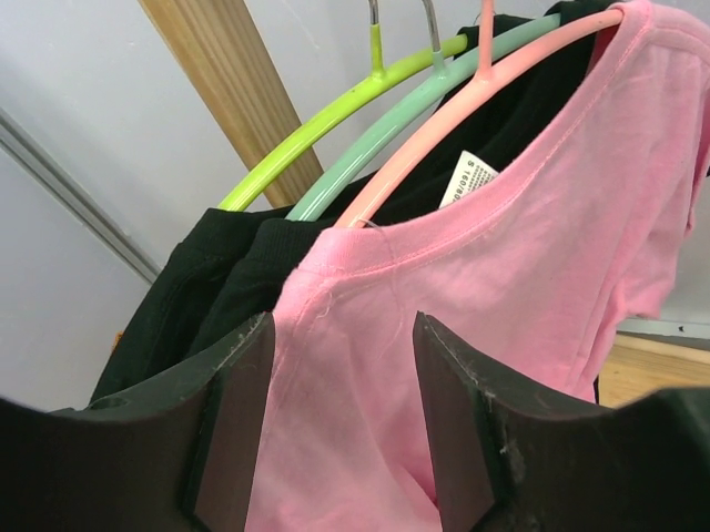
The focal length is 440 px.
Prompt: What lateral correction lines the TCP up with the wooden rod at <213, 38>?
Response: Left by 6.2 cm

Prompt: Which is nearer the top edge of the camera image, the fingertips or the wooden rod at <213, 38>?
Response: The wooden rod at <213, 38>

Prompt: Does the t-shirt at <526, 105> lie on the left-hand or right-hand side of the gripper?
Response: Right

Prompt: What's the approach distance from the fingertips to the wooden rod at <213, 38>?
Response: Approximately 13.2 cm

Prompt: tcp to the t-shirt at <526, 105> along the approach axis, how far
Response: Approximately 10.7 cm

